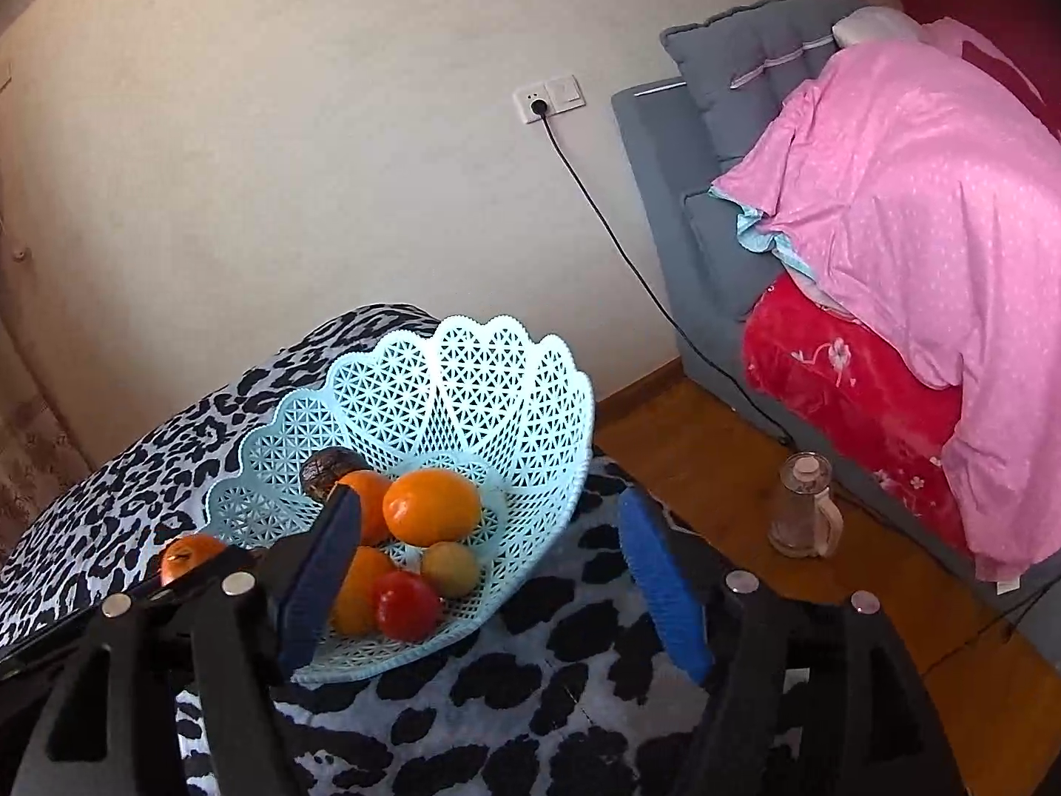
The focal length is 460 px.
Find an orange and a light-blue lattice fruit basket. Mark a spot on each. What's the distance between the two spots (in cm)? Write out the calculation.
Orange: pixel (431, 507), depth ≈ 19.2 cm
Light-blue lattice fruit basket: pixel (489, 403), depth ≈ 26.3 cm
Difference across the image ≈ 4.9 cm
Depth difference = 26.3 − 19.2 = 7.1 cm
Total distance = √(difference across the image² + depth difference²) = √(4.9² + 7.1²) = 8.6 cm
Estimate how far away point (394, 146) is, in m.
0.920
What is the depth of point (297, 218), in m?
0.918
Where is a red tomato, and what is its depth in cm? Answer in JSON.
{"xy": [407, 601], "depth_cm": 15.1}
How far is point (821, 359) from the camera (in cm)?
74.2
